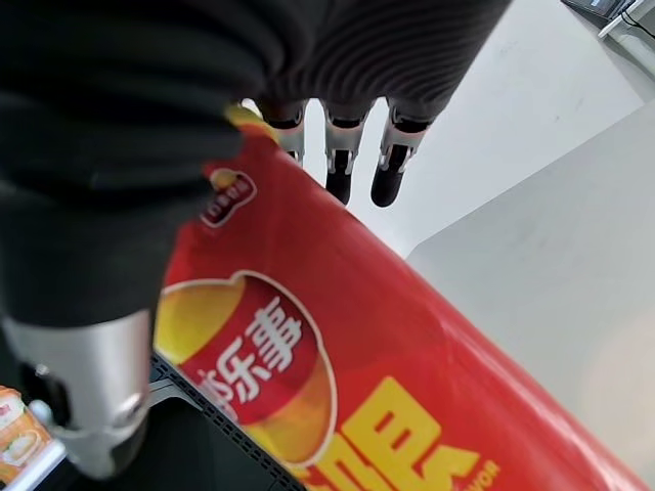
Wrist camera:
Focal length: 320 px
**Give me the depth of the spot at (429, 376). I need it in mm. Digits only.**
74

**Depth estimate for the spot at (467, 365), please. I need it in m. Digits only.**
0.074

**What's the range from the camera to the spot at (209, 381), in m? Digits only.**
0.080

